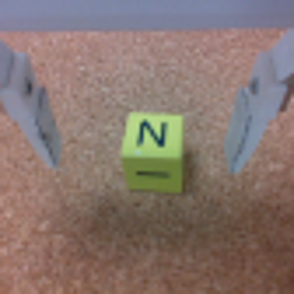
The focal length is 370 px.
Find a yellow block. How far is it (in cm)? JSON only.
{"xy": [152, 155], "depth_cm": 20.8}
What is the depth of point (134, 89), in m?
0.298
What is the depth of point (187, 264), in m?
0.204
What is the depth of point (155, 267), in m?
0.203
